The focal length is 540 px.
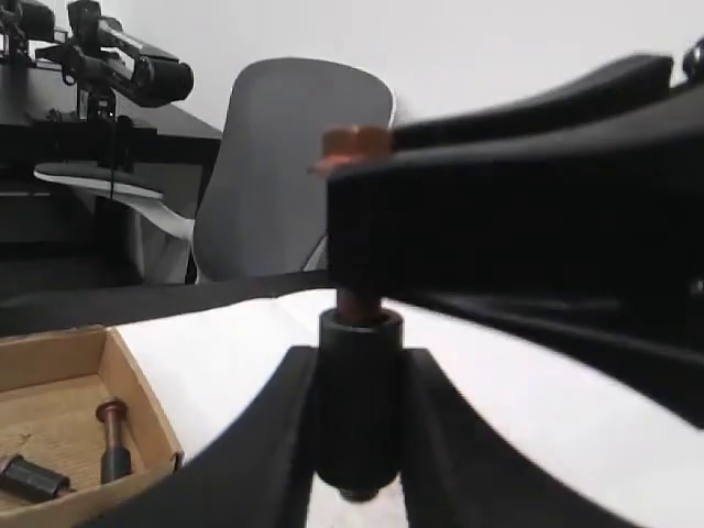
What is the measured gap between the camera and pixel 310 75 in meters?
1.090

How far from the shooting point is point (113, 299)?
0.561 m

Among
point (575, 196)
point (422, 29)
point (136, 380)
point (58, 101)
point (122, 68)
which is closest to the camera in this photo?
point (575, 196)

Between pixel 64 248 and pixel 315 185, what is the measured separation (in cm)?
148.5

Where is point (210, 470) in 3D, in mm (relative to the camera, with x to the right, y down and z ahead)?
(-18, 30, 70)

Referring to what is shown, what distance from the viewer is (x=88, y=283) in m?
1.932

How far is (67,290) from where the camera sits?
186.1cm

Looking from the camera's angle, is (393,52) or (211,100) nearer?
(393,52)

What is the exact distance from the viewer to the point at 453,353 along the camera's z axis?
0.606 metres

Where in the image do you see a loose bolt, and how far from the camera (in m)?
[111,435], 0.368 m

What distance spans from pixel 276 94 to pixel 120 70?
309mm

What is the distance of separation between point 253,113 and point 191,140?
27.1cm

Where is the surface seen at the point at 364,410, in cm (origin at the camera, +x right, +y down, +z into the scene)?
(0.2, 3.3, 10.4)

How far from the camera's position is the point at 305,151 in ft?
3.342

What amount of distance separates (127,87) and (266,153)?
296 mm

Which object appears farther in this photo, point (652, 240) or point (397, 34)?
point (397, 34)

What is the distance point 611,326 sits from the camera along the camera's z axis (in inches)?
3.50

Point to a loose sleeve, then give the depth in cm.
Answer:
[32, 476], 32.2 cm

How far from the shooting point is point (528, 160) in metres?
0.084
